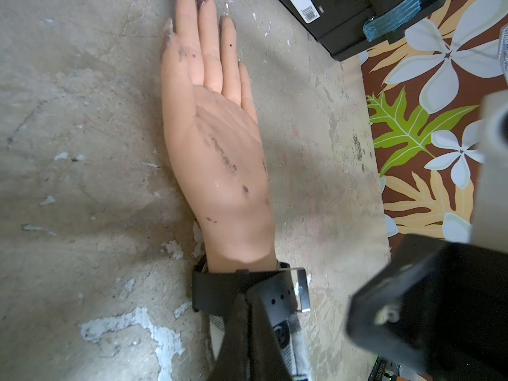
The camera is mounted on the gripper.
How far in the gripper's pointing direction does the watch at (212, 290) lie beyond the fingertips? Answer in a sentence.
The axial distance from the jaws to the watch at (212, 290) is 19 mm.
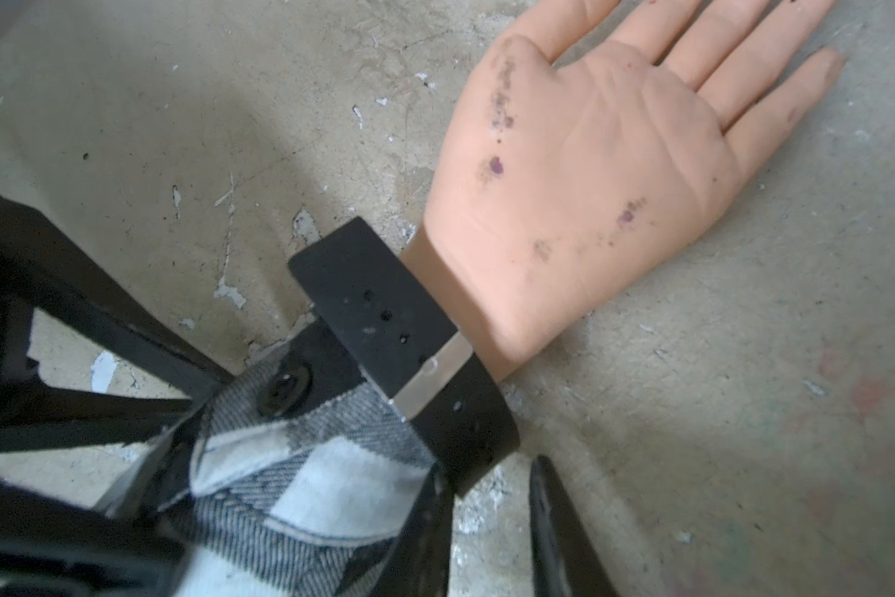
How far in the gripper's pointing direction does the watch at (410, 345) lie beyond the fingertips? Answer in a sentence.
The axial distance from the jaws to the watch at (410, 345) is 6 mm.
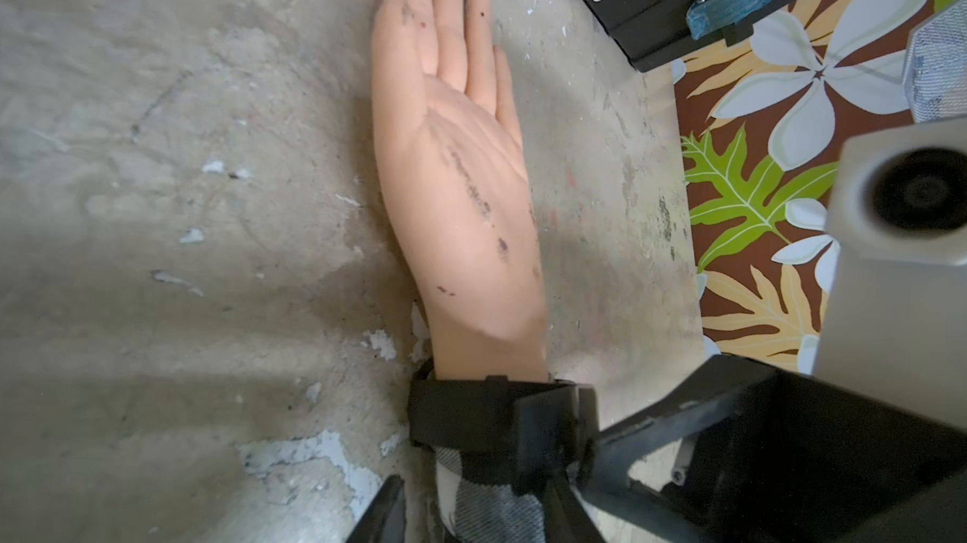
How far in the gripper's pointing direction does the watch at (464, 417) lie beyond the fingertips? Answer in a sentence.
The axial distance from the jaws to the watch at (464, 417) is 25 mm.
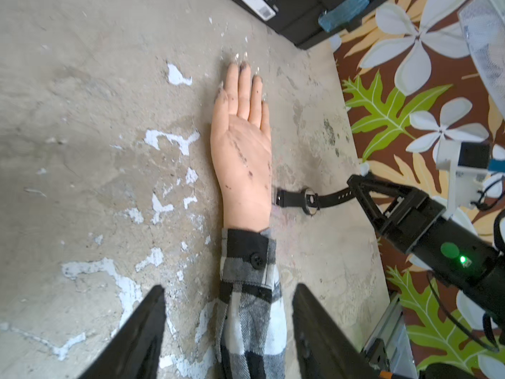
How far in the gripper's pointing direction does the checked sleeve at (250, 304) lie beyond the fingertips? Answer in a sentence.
The axial distance from the jaws to the checked sleeve at (250, 304) is 59 mm.
